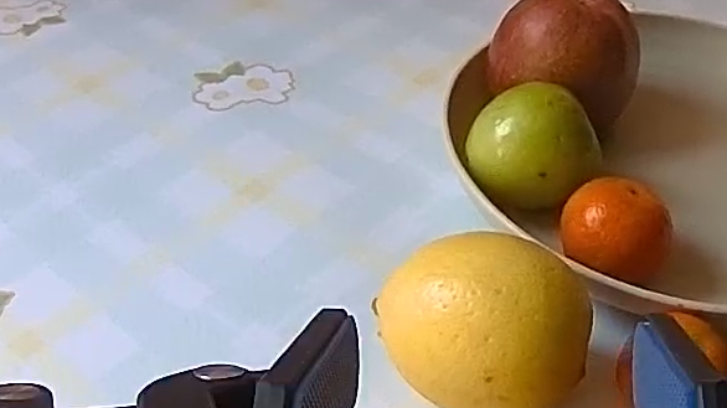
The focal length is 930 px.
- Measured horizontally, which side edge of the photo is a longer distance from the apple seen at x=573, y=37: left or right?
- Left.
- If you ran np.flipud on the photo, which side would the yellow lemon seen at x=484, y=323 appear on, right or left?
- Right.
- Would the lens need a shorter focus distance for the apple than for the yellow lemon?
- No.
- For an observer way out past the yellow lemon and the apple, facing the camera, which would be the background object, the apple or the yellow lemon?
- The yellow lemon.
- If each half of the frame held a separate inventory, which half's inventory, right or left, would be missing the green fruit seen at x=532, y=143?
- Left.
